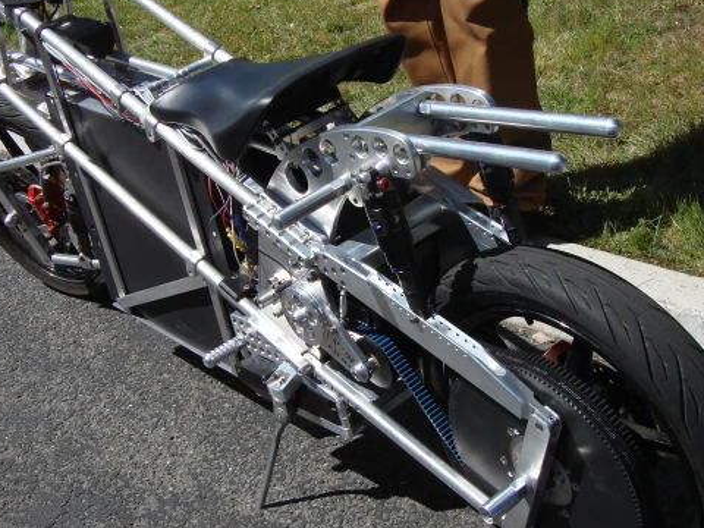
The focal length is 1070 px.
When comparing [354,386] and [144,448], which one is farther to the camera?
[144,448]

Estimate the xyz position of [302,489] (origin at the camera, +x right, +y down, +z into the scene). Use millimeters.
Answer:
(-139, 634, 3011)

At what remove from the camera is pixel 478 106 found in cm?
242

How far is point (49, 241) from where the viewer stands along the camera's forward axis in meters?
3.99

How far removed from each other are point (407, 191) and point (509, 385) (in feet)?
1.90

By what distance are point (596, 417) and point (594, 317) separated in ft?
0.70

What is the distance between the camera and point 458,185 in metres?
2.67

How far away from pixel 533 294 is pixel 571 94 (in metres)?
2.42

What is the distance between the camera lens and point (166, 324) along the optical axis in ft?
11.2

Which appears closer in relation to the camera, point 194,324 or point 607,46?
point 194,324

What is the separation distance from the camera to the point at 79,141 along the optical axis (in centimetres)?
326

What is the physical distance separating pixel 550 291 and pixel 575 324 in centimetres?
9

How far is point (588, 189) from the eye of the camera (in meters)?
3.93

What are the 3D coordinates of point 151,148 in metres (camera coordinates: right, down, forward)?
(-0.57, -0.33, 3.00)

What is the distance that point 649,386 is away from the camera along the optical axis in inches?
84.9

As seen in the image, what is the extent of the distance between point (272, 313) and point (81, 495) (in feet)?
2.68

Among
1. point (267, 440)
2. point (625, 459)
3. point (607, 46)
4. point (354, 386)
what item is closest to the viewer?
point (625, 459)

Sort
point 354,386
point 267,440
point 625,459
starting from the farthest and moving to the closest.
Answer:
point 267,440, point 354,386, point 625,459

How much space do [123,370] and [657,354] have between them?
204 cm

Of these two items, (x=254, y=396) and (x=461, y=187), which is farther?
(x=254, y=396)

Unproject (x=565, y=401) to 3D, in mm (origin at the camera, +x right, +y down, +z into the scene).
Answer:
(452, 290, 2272)

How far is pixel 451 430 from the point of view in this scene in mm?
2598

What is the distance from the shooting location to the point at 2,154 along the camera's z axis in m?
4.10
